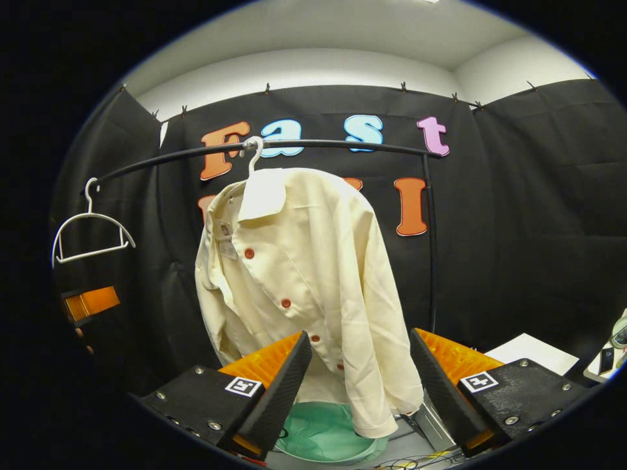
* **measured depth of the spot at (362,113):** 36.1 inches.
* **sensor-to-spot at (476,286) distance:** 35.4 inches.
* **distance camera to the spot at (189,289):** 40.2 inches.
